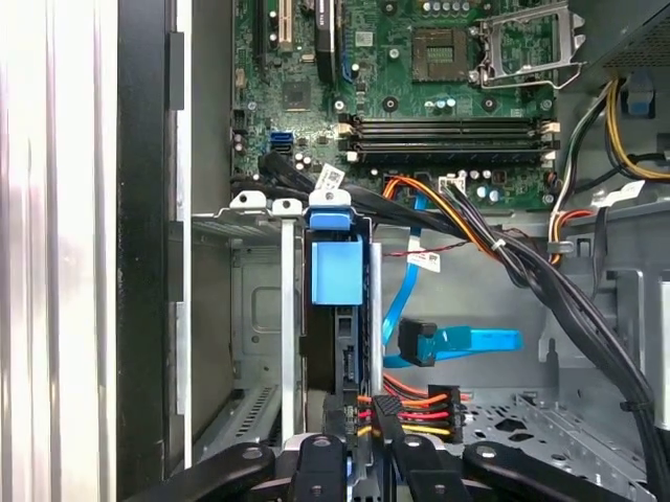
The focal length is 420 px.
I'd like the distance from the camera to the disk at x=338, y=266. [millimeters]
173 millimeters.
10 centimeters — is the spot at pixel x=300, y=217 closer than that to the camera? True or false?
False.
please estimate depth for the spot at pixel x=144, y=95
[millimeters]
159 millimeters.
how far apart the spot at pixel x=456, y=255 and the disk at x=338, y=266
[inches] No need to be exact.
7 inches.
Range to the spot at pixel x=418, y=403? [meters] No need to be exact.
0.18 meters.
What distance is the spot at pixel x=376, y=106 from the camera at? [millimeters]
316 millimeters.
